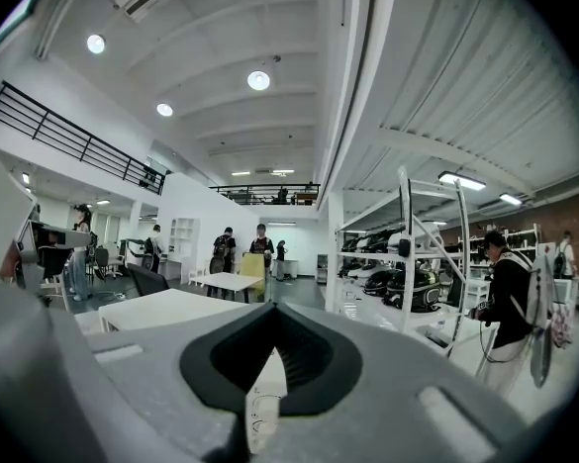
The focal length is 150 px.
Depth order question: does the point at (271,124) come after the point at (364,176) going away from the camera?
A: Yes
B: No
A
Depth order question: does the point at (213,305) come after the point at (177,201) going away from the camera?
A: No
B: Yes
A
Depth order question: does the point at (173,123) come after the point at (185,138) going away from the camera?
A: No
B: Yes
A
Would you say the point at (345,266) lies more than 4 m from where the camera is?
A: Yes
B: No
B
How long would a straight line from the point at (345,266) to the point at (364,176) be?
A: 0.9 m
B: 1.7 m
B
How far is the point at (173,123) from the point at (177,201)?
A: 3.3 m
B: 2.0 m
C: 1.2 m
A
